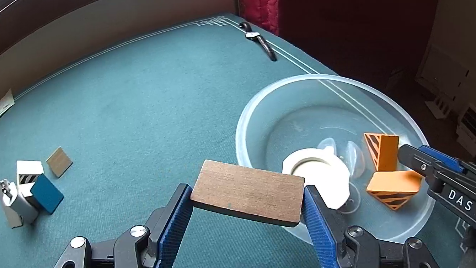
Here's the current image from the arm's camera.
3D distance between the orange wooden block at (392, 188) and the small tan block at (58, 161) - 0.37 m.
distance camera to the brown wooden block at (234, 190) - 0.11 m.
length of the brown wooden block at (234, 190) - 0.06 m.
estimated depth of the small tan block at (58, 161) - 0.20 m.
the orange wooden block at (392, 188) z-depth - 0.17 m.
